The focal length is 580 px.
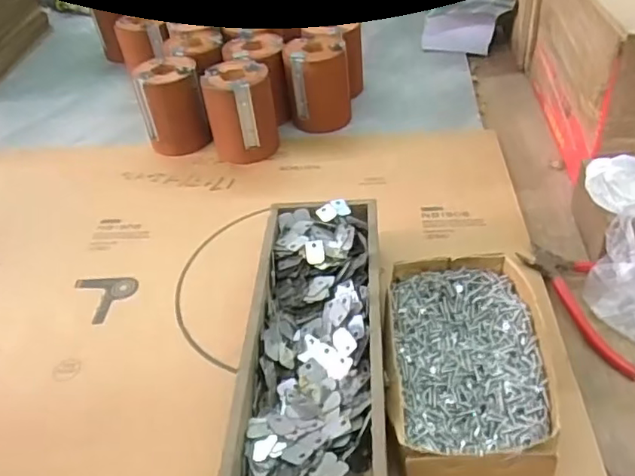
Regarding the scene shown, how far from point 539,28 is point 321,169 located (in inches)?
13.74

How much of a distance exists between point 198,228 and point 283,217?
0.420 ft

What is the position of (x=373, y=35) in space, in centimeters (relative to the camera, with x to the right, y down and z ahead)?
(9.4, -33.5, 95.7)

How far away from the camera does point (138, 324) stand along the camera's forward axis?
1.736 ft

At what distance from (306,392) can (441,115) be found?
0.457 metres

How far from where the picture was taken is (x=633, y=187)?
0.478 m

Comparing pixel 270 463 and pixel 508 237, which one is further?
pixel 508 237

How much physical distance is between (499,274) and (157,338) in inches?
11.70

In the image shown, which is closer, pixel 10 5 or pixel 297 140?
pixel 297 140

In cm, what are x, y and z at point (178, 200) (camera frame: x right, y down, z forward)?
(-15.7, -4.2, 66.5)

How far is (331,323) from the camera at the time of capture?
44.3 centimetres

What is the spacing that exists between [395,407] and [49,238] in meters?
0.433

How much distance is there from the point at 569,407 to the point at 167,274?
37.4 cm

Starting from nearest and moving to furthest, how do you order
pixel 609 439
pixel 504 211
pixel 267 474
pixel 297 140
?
pixel 267 474 < pixel 609 439 < pixel 504 211 < pixel 297 140

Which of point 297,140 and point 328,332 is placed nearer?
point 328,332

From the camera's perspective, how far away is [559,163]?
2.146 ft

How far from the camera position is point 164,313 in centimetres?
53.6

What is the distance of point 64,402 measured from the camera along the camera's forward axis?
0.468 meters

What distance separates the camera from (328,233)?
517 mm

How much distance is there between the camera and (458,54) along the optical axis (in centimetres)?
86.6

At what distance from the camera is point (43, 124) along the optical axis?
2.700ft

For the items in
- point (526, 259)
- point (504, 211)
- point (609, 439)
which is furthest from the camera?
point (504, 211)

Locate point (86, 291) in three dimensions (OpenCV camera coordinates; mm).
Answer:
(-220, 51, 561)
